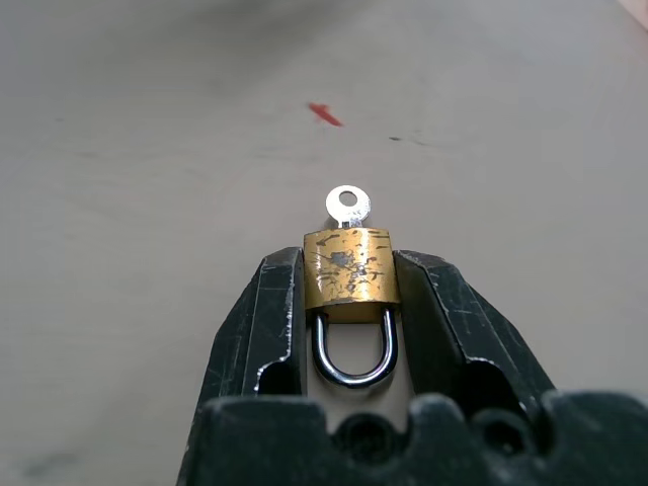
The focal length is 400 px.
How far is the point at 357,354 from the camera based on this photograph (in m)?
0.099

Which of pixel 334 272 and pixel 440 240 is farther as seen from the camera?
pixel 440 240

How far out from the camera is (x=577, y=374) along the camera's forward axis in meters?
0.098

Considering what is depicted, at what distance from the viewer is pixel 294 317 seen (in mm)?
71

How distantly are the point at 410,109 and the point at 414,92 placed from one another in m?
0.012

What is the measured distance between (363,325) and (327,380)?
0.017 metres

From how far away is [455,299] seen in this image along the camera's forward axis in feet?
0.238

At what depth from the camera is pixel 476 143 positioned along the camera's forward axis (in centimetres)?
15.1

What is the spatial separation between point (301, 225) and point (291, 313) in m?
0.051

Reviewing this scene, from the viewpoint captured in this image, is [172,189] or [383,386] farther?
[172,189]

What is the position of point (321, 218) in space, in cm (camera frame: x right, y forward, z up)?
(0.0, 12.1, 0.7)

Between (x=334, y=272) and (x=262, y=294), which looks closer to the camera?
(x=262, y=294)

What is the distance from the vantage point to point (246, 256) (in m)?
0.110

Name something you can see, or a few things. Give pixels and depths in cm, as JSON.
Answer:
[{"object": "brass padlock", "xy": [349, 266], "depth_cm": 9.8}]

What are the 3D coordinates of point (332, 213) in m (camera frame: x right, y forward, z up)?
(0.004, 0.117, 0.008)

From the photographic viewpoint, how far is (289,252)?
9.5cm

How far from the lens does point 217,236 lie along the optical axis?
112 millimetres
